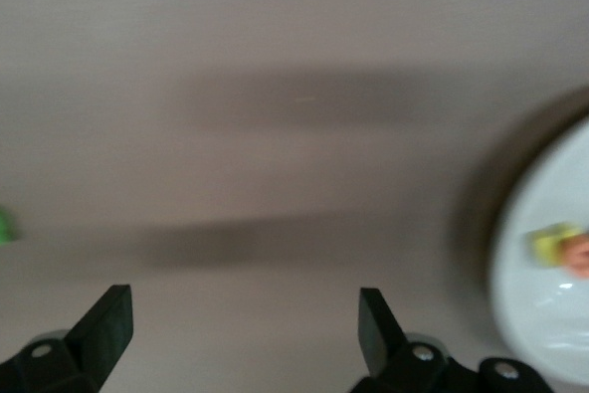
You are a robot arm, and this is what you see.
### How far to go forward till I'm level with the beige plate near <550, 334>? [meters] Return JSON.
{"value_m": 0.079}

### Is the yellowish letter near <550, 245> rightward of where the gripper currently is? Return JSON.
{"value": true}

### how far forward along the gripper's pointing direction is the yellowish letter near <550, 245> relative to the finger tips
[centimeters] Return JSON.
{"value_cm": 6.4}

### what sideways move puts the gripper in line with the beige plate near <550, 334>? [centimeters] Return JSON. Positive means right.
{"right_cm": 19.4}

